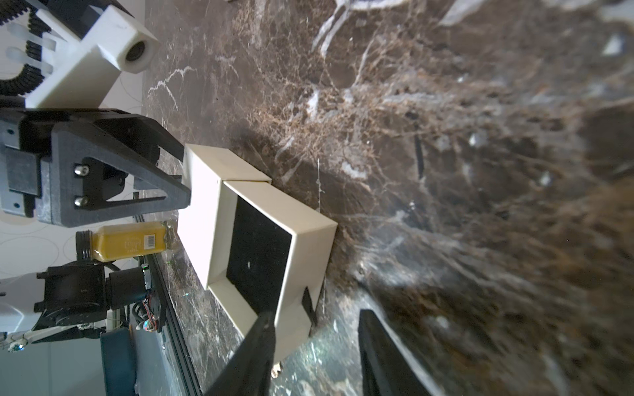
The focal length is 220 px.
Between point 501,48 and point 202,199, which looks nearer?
point 501,48

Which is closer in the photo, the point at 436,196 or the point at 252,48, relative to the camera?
the point at 436,196

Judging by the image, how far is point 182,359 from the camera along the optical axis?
0.330 m

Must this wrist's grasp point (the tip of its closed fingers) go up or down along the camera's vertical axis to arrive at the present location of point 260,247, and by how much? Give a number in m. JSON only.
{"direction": "up", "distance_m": 0.021}

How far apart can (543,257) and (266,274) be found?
0.126 metres

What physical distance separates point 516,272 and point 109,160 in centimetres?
22.4

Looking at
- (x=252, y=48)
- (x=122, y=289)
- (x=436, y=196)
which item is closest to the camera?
(x=436, y=196)

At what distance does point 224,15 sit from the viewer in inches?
8.17

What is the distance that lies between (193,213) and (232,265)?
0.051 metres

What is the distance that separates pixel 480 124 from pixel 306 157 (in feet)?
0.279

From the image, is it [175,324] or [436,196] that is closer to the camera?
[436,196]

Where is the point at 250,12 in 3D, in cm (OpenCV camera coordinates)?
(-5.2, -13.6, 17.5)

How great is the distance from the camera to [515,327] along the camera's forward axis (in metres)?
0.070

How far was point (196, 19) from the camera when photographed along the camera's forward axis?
257mm

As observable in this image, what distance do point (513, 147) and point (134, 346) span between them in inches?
38.15

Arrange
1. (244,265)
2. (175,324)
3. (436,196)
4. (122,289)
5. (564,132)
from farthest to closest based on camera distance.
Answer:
(122,289), (175,324), (244,265), (436,196), (564,132)

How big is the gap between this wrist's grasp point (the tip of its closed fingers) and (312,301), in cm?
2.9

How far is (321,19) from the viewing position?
0.124 m

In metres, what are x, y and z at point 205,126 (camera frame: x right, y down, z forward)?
(-0.124, -0.073, 0.247)

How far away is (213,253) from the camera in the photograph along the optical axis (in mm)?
152

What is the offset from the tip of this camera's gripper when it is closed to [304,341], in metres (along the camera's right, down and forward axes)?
(-0.007, 0.030, 0.037)

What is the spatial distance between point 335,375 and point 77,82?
24.9cm

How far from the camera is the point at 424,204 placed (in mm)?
88

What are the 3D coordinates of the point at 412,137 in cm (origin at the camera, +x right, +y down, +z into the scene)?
(3.9, -2.3, 9.1)

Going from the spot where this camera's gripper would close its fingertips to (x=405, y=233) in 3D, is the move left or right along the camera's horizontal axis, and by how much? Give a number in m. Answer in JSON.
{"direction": "right", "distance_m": 0.037}

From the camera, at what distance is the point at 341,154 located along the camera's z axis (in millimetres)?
116

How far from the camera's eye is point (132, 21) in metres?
0.154
